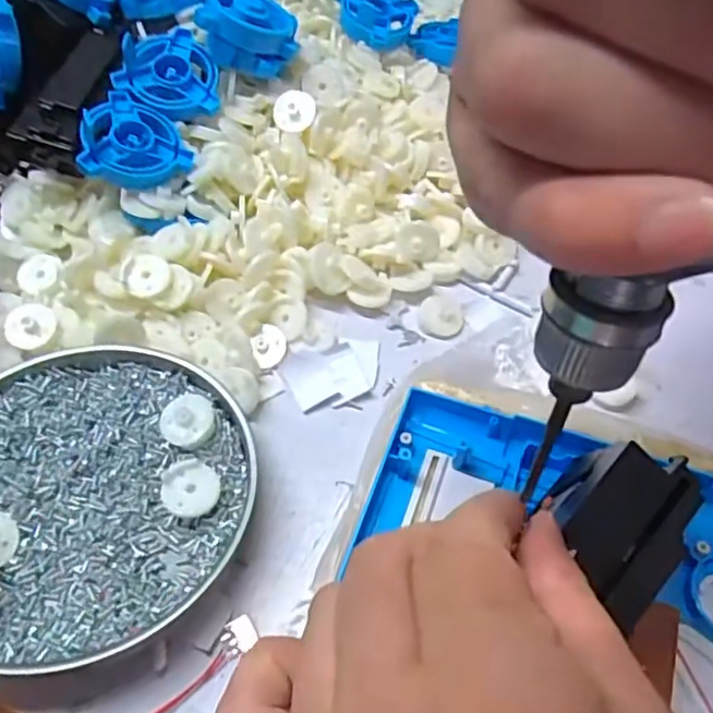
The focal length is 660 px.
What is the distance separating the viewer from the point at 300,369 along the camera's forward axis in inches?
12.51

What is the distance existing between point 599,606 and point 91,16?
1.251ft

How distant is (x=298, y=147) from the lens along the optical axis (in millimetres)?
357

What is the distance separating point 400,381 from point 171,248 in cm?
13.1

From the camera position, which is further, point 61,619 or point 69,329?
point 69,329

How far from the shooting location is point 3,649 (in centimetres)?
23.4

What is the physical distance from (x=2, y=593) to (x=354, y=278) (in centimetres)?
20.4

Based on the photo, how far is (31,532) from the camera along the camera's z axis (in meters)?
0.261

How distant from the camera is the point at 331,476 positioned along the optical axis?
0.960ft

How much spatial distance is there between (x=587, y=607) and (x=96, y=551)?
0.190 meters

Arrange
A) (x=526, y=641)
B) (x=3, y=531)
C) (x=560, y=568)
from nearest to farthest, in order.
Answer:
(x=526, y=641)
(x=560, y=568)
(x=3, y=531)

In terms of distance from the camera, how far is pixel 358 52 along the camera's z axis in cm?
42.1

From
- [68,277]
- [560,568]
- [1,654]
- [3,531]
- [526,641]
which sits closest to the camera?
[526,641]

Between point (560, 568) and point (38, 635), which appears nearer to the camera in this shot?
point (560, 568)

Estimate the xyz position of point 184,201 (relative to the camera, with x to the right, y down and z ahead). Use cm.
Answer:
(-8.9, -8.1, 34.3)

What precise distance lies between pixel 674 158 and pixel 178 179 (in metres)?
0.301

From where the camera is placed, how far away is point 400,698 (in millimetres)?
116

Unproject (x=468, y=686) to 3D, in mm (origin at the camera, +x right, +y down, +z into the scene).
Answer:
(19, 56, 112)

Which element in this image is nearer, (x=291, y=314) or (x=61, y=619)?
(x=61, y=619)

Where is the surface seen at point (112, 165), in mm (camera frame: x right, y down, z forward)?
(-120, -94, 326)

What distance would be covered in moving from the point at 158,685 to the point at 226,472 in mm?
82

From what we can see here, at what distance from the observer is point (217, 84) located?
14.51 inches

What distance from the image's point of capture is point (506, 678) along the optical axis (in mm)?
111
